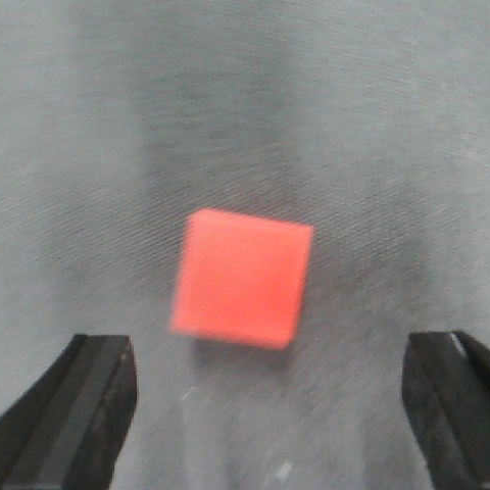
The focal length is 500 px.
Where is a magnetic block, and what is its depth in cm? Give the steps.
Location: (245, 262)
Endpoints: (180, 269), (302, 289)
Size in pixels = √((302 - 180)² + (289 - 269)²) = 124 px
True size ≈ 3.6 cm
Distance = focal length × true size / size in pixels = 500 × 3.6 / 124 = 14.5 cm
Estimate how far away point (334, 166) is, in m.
0.176
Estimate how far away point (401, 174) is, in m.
0.176
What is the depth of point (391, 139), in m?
0.176
